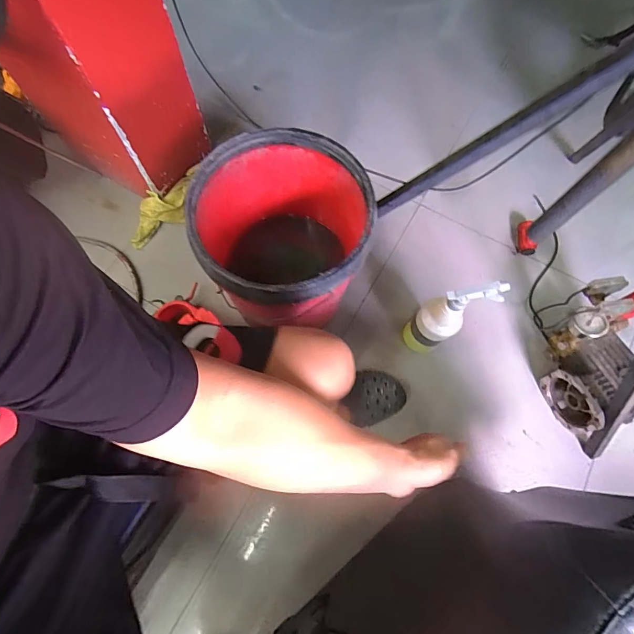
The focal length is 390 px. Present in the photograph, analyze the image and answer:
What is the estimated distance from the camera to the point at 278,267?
0.823m

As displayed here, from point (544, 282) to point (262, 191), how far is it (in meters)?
0.763

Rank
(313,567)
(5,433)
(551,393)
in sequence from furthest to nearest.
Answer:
(551,393) > (313,567) > (5,433)

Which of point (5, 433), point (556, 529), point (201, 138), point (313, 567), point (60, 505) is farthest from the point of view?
point (201, 138)

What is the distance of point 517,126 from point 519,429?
2.099ft

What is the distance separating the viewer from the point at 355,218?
0.830 meters

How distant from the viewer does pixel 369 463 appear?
408 mm

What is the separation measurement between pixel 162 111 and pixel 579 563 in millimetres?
1025

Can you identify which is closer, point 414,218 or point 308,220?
point 308,220

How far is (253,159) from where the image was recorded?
2.365 ft

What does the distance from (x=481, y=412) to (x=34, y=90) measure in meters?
1.207

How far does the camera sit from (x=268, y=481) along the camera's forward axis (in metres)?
0.358

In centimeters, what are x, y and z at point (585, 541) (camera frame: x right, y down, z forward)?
(26.4, 22.0, 39.7)

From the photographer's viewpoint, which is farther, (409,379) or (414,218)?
(414,218)

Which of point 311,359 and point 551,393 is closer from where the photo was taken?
point 311,359

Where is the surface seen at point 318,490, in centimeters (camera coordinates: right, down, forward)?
(0.0, 17.3, 39.2)

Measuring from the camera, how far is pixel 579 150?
1.057m

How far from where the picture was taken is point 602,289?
2.820ft

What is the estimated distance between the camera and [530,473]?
2.852ft

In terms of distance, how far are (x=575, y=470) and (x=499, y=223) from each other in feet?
2.111

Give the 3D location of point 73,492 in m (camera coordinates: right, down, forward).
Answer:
(-0.237, 0.170, 0.373)

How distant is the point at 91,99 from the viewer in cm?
70.7

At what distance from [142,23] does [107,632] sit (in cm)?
97.2
